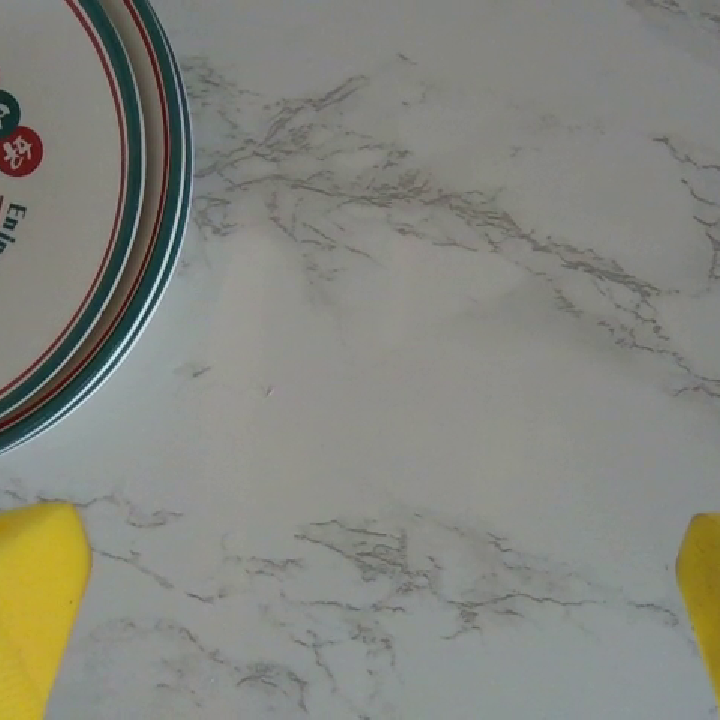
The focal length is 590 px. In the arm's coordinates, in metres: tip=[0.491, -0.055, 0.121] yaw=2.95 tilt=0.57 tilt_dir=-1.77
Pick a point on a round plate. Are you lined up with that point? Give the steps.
Round plate: pixel (17, 111)
Spot straight below the gripper: (382, 459)
Error right in the image ≈ -0.121 m
Error up in the image ≈ 0.114 m
Image right, in the arm's axes = (cos(yaw), sin(yaw)) = (cos(2.95), sin(2.95)) = (-0.982, 0.190)
Image up, in the arm's axes = (-sin(yaw), cos(yaw)) = (-0.190, -0.982)
Move = error right × image right + error up × image up = -0.121 × (-0.982, 0.190) + 0.114 × (-0.190, -0.982) = (0.097, -0.135) m
Goal = tip + move = (0.491, -0.055) + (0.097, -0.135) = (0.588, -0.190) m
Length of the move = √(0.097² + (-0.135)²) = 0.166 m
Lined up (within 0.02 m)? 0.166 ≥ 0.02, so no
